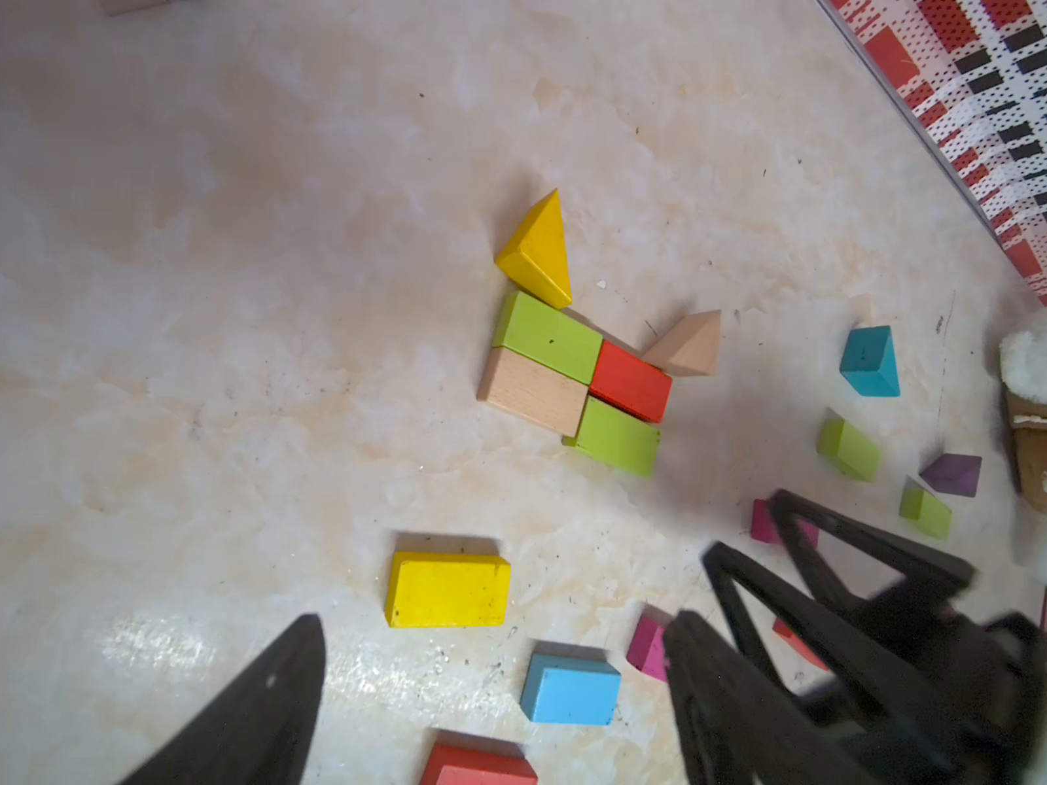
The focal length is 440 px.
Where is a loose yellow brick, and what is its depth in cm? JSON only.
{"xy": [447, 589], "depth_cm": 21.8}
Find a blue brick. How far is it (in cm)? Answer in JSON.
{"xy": [570, 688], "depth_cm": 25.0}
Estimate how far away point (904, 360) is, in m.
0.43
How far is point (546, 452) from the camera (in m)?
0.26
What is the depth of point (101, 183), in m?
0.17
